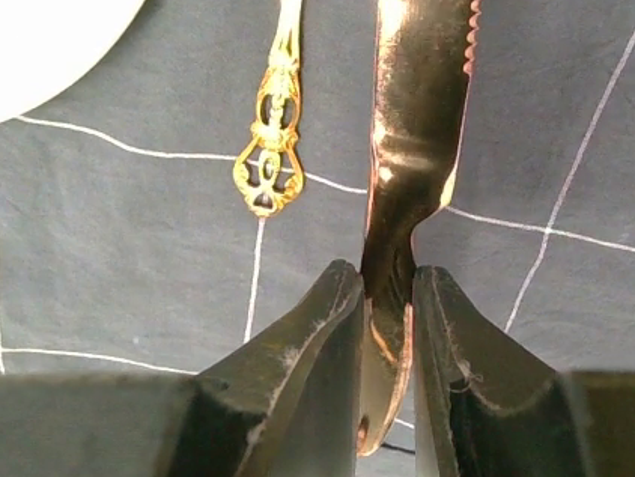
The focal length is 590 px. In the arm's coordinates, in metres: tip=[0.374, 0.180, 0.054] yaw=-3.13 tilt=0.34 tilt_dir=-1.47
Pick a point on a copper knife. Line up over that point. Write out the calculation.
Copper knife: pixel (426, 39)
Where the gripper would land: (389, 275)
Error right in the image ≈ 0.009 m
Error up in the image ≈ 0.061 m
Image right, in the arm's axes = (cos(yaw), sin(yaw)) = (cos(-3.13), sin(-3.13)) = (-1.000, -0.012)
Image up, in the arm's axes = (-sin(yaw), cos(yaw)) = (0.012, -1.000)
Move = error right × image right + error up × image up = 0.009 × (-1.000, -0.012) + 0.061 × (0.012, -1.000) = (-0.008, -0.061) m
Goal = tip + move = (0.374, 0.180) + (-0.008, -0.061) = (0.366, 0.119) m
Distance to move = √((-0.008)² + (-0.061)²) = 0.062 m
Lined up before the move (within 0.02 m)? 0.062 ≥ 0.02, so no
